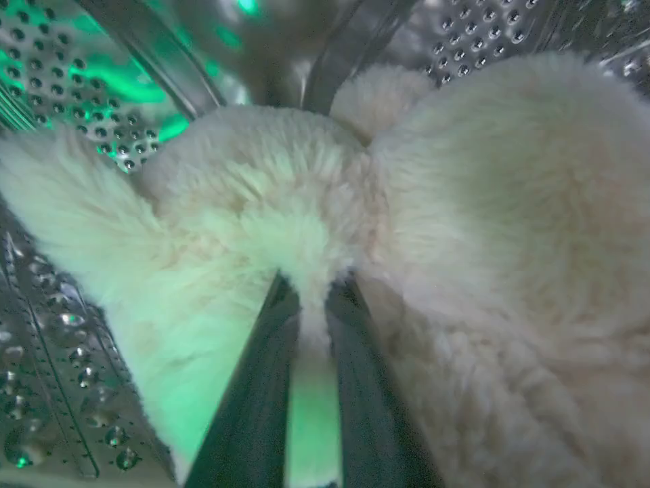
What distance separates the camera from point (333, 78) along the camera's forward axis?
0.290m

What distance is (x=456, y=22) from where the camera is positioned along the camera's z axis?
265 millimetres

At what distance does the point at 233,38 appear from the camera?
0.265 m

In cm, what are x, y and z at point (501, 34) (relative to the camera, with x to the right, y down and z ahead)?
(14.8, -17.6, 26.7)

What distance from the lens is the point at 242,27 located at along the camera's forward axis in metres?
0.260

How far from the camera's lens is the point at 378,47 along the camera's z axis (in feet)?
0.913

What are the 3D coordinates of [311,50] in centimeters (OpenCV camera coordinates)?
(-1.2, -16.4, 27.5)

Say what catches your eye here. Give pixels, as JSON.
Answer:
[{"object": "plush laundry", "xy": [525, 203]}]

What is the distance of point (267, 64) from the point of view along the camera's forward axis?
0.280 metres

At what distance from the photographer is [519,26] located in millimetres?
262

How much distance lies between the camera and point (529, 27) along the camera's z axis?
0.261m

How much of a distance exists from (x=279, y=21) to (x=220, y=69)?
2.53 inches
